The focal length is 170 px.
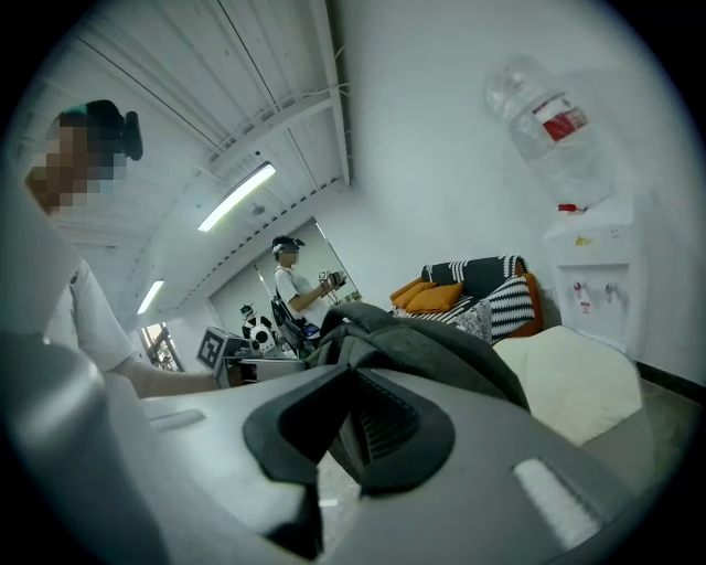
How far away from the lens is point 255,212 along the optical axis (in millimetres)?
1941

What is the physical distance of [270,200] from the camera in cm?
242.0

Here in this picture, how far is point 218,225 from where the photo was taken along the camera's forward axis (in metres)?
2.108

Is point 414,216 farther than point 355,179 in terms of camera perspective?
No

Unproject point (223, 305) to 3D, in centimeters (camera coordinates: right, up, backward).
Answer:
(-312.7, -52.1, -335.6)

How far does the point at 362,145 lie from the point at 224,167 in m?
1.578

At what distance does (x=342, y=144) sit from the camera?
185.0 centimetres

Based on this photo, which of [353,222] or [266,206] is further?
[353,222]

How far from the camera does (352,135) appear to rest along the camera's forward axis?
1731mm

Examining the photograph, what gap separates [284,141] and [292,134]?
14.0 centimetres

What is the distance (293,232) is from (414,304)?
2771 millimetres

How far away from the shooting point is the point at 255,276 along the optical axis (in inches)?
130.51

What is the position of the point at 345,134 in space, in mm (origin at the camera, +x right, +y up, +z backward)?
(-118, 1998, -1788)

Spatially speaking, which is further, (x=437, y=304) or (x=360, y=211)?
(x=360, y=211)

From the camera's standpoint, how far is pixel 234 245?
2881 millimetres

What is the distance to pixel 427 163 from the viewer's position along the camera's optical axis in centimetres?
104.4

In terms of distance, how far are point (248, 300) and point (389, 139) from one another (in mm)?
3826

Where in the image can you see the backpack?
(436, 348)
